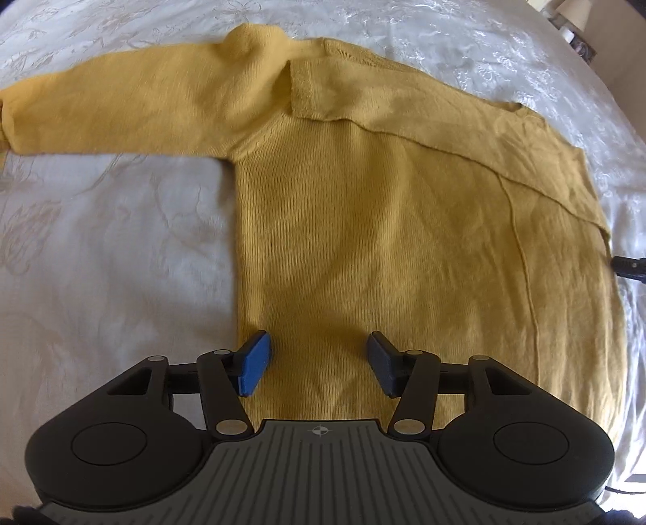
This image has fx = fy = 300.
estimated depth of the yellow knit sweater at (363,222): 17 centimetres
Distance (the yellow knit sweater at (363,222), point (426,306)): 6 centimetres
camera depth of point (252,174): 17 centimetres
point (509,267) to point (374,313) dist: 11 centimetres
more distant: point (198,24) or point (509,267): Point (198,24)
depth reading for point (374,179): 19 centimetres
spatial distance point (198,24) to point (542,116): 44 centimetres
